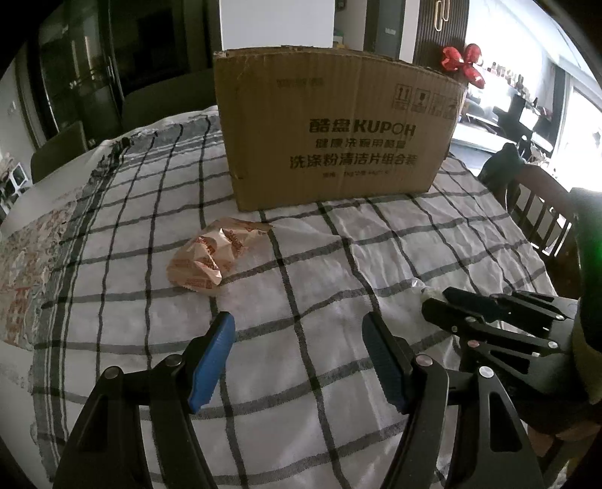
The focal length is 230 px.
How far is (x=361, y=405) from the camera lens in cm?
12.3

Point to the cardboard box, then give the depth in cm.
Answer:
(331, 127), 16.4 cm

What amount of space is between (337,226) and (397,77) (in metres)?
0.15

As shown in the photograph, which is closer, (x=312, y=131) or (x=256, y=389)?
(x=256, y=389)

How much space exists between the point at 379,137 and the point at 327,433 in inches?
9.10

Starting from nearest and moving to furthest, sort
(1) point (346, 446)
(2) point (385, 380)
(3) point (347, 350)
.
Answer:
(2) point (385, 380), (1) point (346, 446), (3) point (347, 350)

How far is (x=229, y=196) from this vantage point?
24.2cm

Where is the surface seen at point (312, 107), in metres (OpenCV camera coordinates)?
(0.010, -0.110, 0.146)

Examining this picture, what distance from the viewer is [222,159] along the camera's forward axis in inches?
11.57

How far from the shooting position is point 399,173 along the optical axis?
0.715 ft

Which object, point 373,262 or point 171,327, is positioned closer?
point 171,327

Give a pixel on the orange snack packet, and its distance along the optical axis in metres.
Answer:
(211, 259), 0.153 metres

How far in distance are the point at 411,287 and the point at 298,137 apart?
15.2cm

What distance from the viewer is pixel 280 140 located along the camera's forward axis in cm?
16.6

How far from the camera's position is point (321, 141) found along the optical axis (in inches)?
6.84

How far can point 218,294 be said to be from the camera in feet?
0.56

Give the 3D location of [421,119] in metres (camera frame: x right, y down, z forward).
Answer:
(0.113, -0.125, 0.163)

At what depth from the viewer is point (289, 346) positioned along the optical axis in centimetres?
14.8

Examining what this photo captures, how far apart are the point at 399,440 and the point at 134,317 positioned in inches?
8.68
